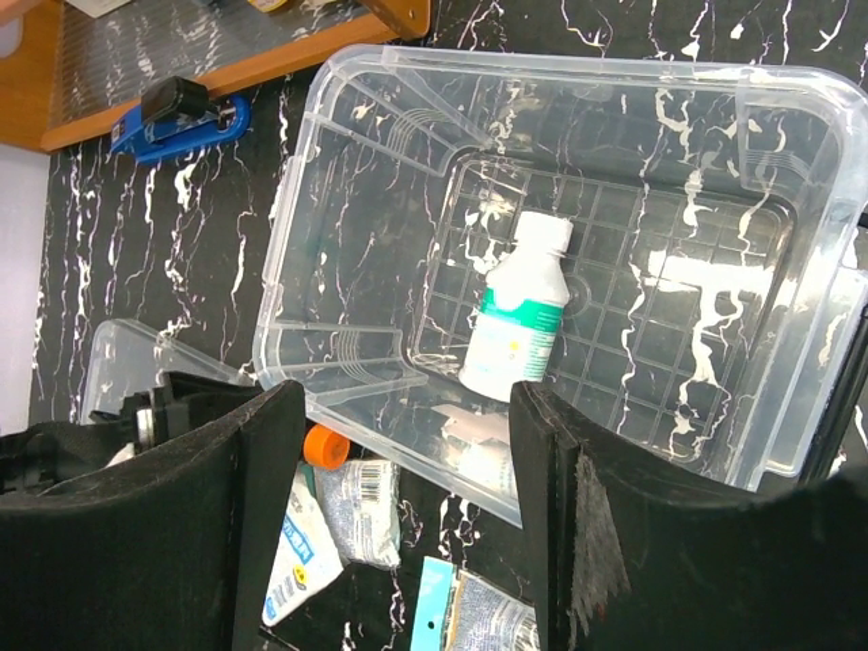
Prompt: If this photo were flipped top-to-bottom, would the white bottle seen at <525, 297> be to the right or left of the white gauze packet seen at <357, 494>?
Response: right

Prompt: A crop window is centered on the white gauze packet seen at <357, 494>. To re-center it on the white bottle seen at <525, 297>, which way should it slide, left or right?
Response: right

